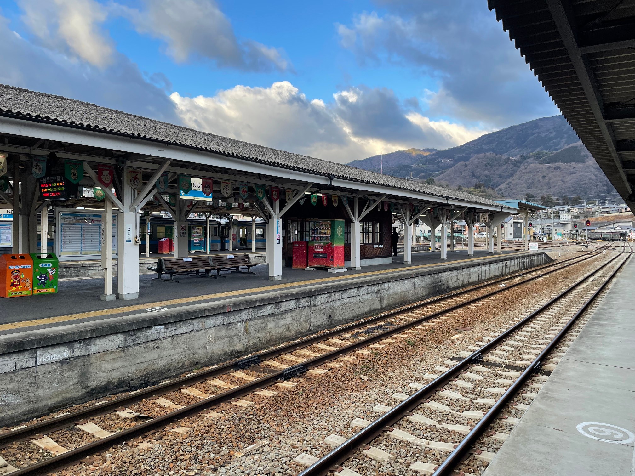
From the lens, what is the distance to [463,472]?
3.68 meters

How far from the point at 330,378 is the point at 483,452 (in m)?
2.71

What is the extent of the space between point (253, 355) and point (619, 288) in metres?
14.7

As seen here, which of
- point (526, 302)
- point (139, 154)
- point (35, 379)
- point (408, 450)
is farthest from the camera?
point (526, 302)

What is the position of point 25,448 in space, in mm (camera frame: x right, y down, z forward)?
(-3104, 2241, 4289)

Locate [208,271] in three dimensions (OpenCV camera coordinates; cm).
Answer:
(-355, 109, 1312)

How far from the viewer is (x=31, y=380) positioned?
509 centimetres

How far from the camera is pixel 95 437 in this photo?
451cm

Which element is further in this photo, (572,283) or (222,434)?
(572,283)

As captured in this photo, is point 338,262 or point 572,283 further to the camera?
point 572,283

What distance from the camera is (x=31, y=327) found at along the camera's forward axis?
236 inches

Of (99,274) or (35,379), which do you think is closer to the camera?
(35,379)

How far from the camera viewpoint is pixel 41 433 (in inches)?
181

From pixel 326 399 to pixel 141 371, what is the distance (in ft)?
9.76

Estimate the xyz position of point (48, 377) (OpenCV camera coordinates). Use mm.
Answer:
(-3496, 1817, 5250)

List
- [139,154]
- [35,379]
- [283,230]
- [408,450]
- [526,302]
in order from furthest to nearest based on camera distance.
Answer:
[283,230] > [526,302] > [139,154] > [35,379] > [408,450]

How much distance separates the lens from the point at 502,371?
6.55 metres

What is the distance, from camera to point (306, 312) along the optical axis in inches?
375

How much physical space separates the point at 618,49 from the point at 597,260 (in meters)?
34.6

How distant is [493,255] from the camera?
90.8 ft

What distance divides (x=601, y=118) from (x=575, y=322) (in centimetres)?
600

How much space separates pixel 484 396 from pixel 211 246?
25.3 metres

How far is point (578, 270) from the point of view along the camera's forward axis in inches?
971
